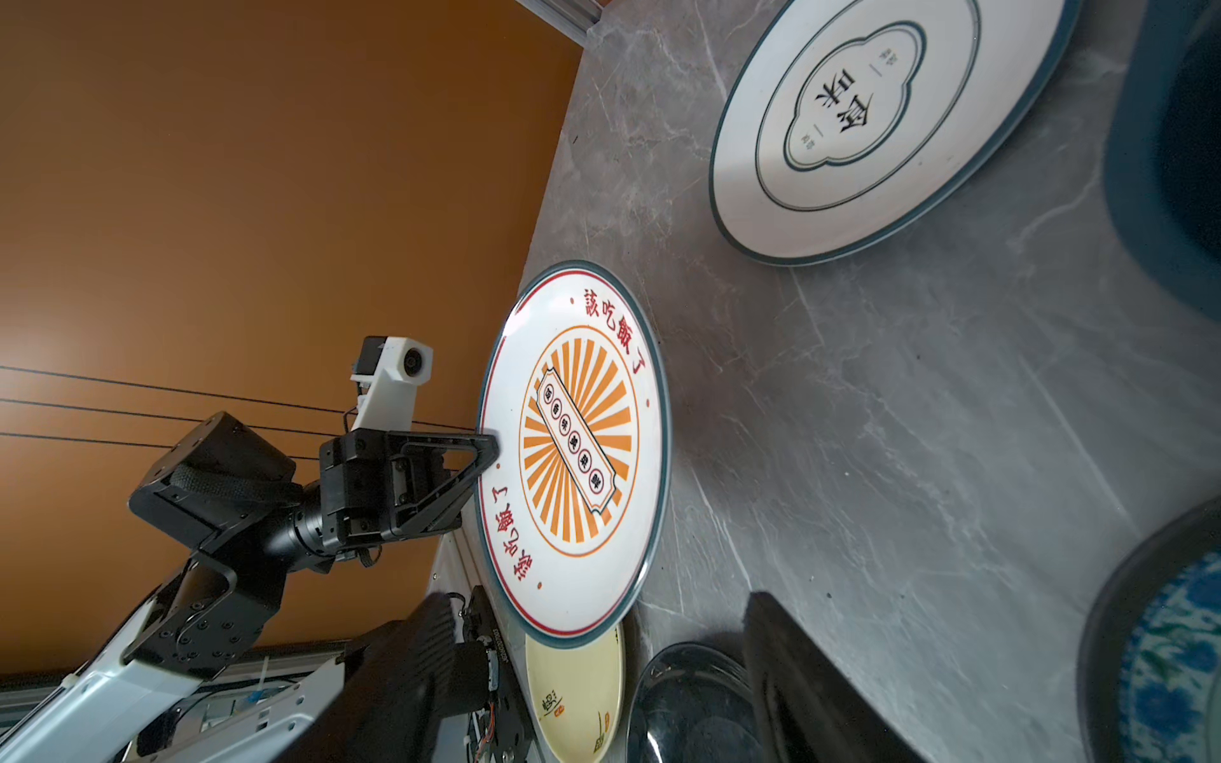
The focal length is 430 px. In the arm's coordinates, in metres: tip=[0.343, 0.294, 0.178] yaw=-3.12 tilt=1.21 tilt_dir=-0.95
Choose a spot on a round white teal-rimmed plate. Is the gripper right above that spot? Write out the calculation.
Round white teal-rimmed plate: pixel (574, 406)
Where the gripper would land: (917, 591)
Error right in the image ≈ -0.089 m
Error up in the image ≈ 0.080 m
Image right, in the arm's axes = (cos(yaw), sin(yaw)) = (cos(-3.12), sin(-3.12)) = (-1.000, -0.022)
Image up, in the arm's axes = (-sin(yaw), cos(yaw)) = (0.022, -1.000)
Move = error right × image right + error up × image up = -0.089 × (-1.000, -0.022) + 0.080 × (0.022, -1.000) = (0.091, -0.078) m
Goal = tip + move = (0.343, 0.294) + (0.091, -0.078) = (0.434, 0.216) m
Length of the move = √(0.091² + (-0.078)²) = 0.120 m
Lined up (within 0.02 m)? 0.120 ≥ 0.02, so no
